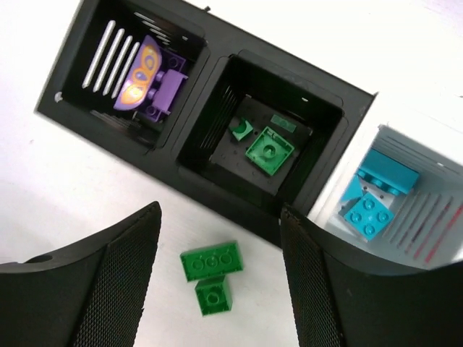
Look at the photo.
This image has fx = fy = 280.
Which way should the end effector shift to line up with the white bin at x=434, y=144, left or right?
right
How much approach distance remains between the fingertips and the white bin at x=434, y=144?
3.4 cm
